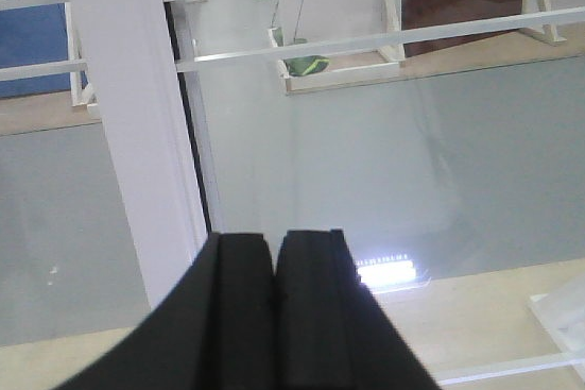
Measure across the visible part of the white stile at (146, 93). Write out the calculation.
Physical size ≈ 7.9 cm
Endpoints: (98, 105), (179, 85)
Size in pixels = √((179 - 98)² + (105 - 85)²) = 83 px
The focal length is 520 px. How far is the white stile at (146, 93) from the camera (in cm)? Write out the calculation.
Depth = focal length × physical size / size in pixels = 520 × 7.9 / 83 = 49.5 cm
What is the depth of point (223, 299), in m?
0.093
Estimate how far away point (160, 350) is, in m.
0.076
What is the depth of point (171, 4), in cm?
47.5
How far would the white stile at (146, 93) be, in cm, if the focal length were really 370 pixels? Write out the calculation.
Depth = focal length × physical size / size in pixels = 370 × 7.9 / 83 = 35.2 cm
